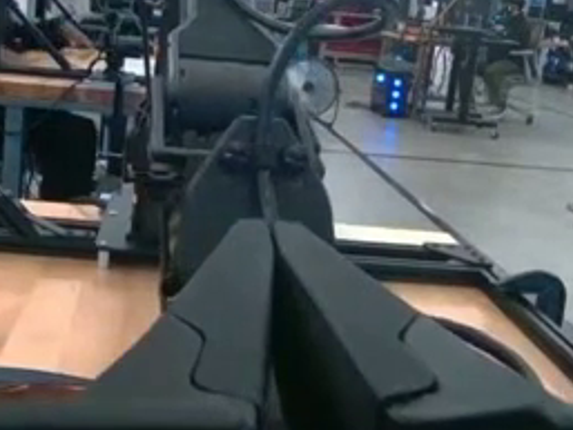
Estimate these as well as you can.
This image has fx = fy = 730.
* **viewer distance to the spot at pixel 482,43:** 5.40 meters
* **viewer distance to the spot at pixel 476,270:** 0.88 meters
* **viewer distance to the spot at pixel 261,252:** 0.09 meters
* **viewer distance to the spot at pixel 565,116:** 5.45 meters
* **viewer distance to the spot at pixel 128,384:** 0.06 meters
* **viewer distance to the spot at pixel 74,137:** 2.25 meters
